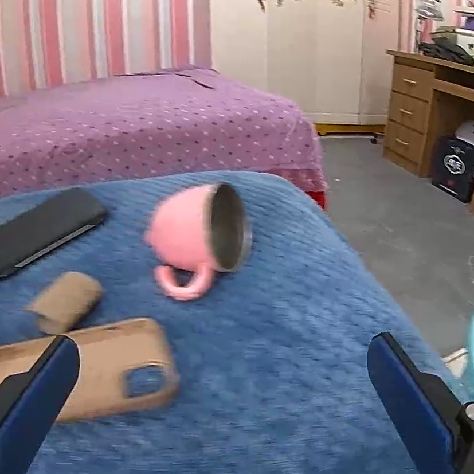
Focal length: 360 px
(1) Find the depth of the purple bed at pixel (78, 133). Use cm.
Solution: 91.7 cm
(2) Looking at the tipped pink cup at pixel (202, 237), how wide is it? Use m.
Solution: 0.093 m
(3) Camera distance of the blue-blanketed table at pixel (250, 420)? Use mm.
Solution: 192 mm
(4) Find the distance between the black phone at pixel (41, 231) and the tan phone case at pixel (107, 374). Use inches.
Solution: 8.0 in
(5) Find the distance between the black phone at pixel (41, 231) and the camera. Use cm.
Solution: 35.2 cm
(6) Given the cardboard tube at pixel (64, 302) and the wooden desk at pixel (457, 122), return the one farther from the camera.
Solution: the wooden desk
